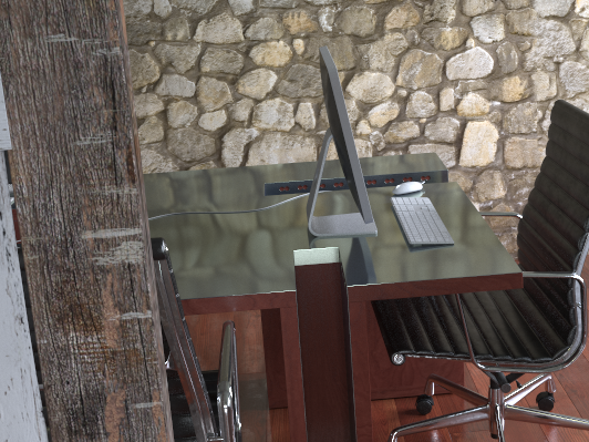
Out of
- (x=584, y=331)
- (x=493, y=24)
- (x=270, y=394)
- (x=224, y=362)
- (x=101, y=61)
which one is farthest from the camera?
(x=493, y=24)

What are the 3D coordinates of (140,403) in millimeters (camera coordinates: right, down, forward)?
(-238, 283, 1539)

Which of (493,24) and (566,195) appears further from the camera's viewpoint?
(493,24)

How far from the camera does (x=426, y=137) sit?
172 inches

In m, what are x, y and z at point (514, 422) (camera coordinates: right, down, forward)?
(0.70, 0.64, 3.11)

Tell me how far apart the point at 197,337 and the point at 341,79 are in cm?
128

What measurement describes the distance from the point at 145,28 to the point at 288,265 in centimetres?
205

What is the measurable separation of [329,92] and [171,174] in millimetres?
1187

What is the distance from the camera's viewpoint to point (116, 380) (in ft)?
5.01

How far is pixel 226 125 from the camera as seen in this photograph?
4.34 m

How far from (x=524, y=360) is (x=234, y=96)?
2145mm

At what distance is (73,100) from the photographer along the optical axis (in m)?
1.40

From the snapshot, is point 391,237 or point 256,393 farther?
point 256,393

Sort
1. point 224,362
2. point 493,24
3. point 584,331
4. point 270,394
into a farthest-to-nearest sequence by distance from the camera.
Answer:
point 493,24, point 270,394, point 584,331, point 224,362

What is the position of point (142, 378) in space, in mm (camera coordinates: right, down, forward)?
(-233, 241, 1527)

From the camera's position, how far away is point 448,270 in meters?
2.37

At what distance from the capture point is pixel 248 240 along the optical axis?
8.90 ft

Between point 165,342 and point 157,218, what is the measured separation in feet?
3.59

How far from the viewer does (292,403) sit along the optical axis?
2.40 m

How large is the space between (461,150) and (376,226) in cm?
175

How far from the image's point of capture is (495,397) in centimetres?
286

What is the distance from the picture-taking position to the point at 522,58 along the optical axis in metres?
4.27

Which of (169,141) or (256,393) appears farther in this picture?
(169,141)
